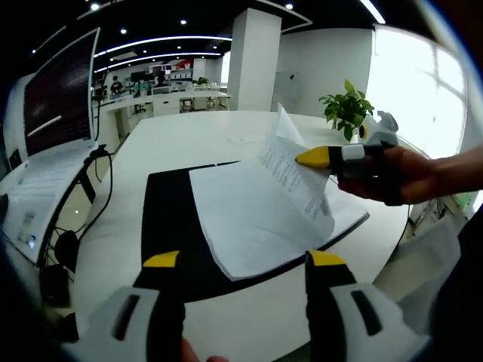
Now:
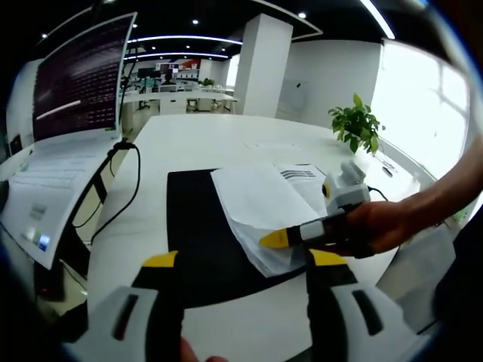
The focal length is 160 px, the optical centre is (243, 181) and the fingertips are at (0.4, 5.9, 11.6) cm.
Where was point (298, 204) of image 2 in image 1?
[280, 196]
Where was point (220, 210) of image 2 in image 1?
[193, 206]
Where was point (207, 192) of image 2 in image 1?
[183, 190]
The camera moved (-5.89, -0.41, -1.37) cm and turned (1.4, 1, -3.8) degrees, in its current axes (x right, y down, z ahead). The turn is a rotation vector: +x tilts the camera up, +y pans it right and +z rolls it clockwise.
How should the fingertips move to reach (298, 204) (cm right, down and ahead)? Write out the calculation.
Match in image 1: (280, 196)
Lens distortion: too large to triangulate
Depth by eye ≈ 34.6 cm
Right of the camera ≈ 12.6 cm
Down from the camera ≈ 5.2 cm
From the fingertips = (right, down, depth) − fingertips = (12.6, 5.2, 34.6) − (0.4, 5.9, 11.6) = (12.2, -0.7, 23.0) cm
Between the fingers? no
